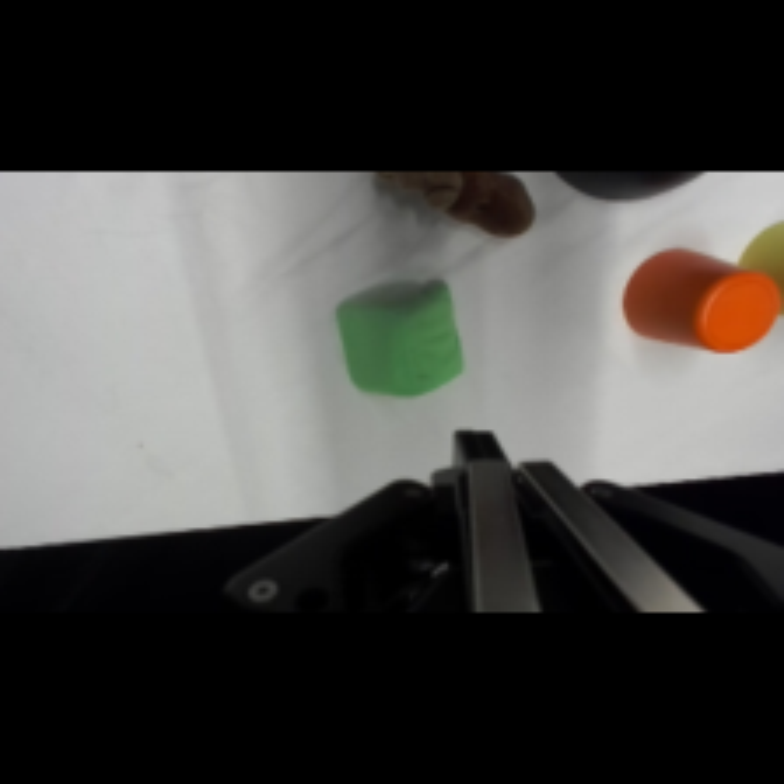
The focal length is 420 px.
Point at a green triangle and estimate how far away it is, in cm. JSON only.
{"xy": [400, 341], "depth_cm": 32.1}
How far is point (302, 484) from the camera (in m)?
0.43
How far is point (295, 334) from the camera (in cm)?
37.3
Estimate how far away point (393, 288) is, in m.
0.36
